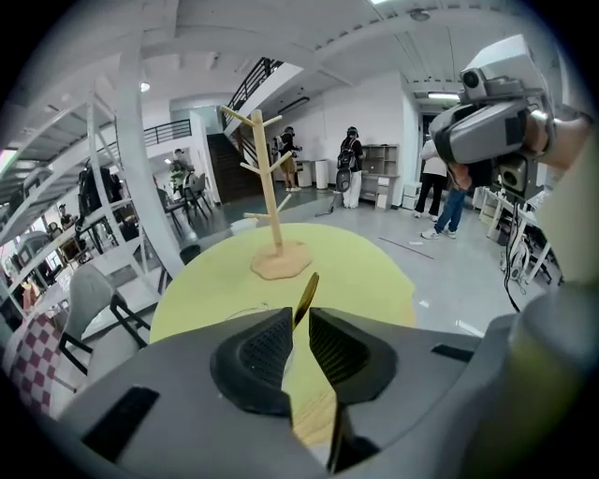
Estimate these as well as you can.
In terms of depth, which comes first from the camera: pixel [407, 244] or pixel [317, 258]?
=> pixel [317, 258]
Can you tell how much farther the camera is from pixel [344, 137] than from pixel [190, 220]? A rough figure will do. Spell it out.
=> seventy centimetres
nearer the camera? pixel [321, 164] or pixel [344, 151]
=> pixel [344, 151]
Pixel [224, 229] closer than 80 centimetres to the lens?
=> no
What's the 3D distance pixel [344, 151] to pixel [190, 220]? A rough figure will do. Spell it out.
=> two hundred ninety-four centimetres
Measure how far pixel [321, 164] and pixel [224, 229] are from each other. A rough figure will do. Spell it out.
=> two hundred sixty-nine centimetres
